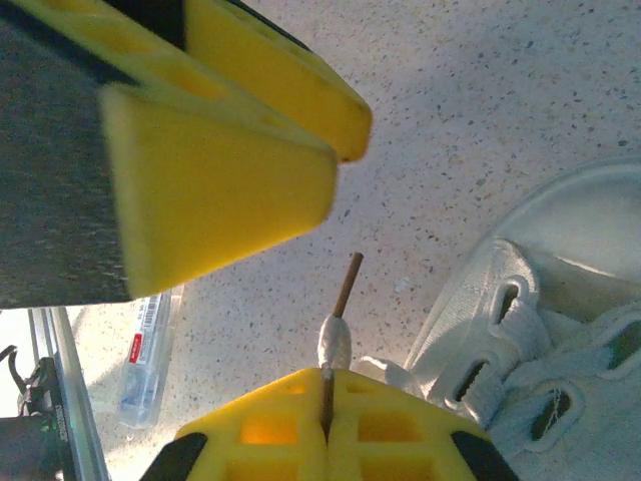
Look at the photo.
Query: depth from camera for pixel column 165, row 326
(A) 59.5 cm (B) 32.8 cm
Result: B
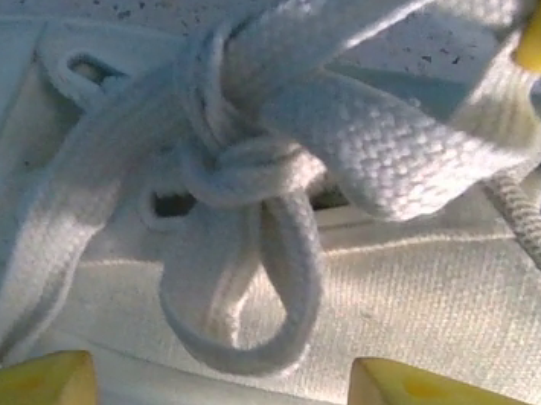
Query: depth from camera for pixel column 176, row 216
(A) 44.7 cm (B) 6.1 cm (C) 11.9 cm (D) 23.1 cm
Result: C
